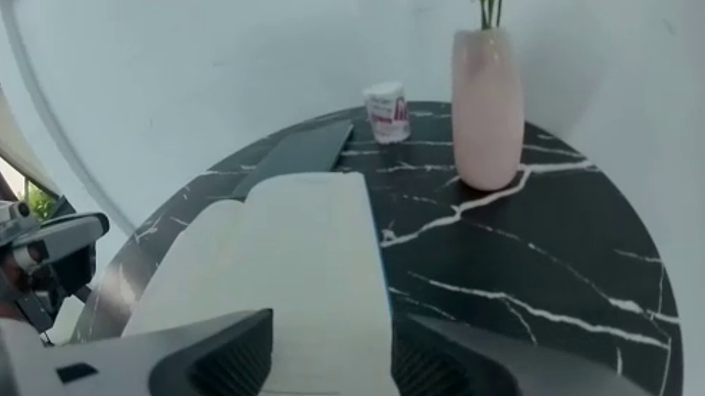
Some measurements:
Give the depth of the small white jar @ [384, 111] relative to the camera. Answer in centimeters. Approximately 26.2 cm
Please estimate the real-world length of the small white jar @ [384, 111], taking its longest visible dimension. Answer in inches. Approximately 3.1 in
